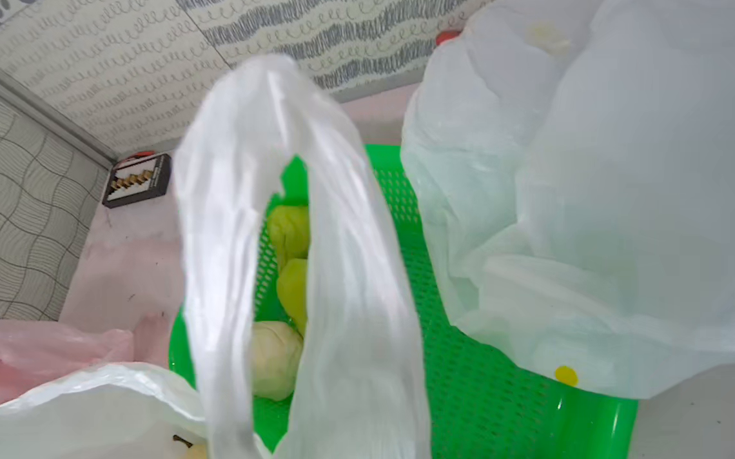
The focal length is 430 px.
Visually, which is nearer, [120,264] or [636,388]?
[636,388]

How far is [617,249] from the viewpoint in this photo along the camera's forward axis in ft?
0.826

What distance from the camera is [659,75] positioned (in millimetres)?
256

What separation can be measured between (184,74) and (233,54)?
0.319 feet

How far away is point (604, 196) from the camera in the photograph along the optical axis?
9.99 inches

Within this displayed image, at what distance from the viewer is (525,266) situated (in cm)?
28.0

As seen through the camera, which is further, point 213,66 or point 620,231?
point 213,66

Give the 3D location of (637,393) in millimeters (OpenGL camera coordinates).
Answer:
(137, -81, -244)

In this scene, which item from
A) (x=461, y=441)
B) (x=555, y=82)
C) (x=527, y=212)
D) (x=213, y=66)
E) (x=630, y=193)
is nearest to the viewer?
(x=630, y=193)

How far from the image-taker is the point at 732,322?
210mm

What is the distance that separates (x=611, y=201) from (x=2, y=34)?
0.777 m

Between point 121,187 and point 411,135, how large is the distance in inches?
22.33

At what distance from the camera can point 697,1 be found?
27.4 centimetres

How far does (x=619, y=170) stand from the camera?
24.6cm

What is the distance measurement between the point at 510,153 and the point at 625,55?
8.1cm

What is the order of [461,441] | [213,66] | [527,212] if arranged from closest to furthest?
[527,212], [461,441], [213,66]

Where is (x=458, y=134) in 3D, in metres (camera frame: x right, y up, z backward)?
(0.066, 0.067, -0.354)

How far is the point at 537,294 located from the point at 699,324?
0.243 ft

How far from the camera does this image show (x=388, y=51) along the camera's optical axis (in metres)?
0.569

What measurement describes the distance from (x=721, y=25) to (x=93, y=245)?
79.6cm

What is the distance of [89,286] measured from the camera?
2.138 ft

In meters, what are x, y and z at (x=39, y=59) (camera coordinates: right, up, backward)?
(-0.505, 0.245, -0.615)

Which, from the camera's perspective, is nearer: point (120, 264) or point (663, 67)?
point (663, 67)
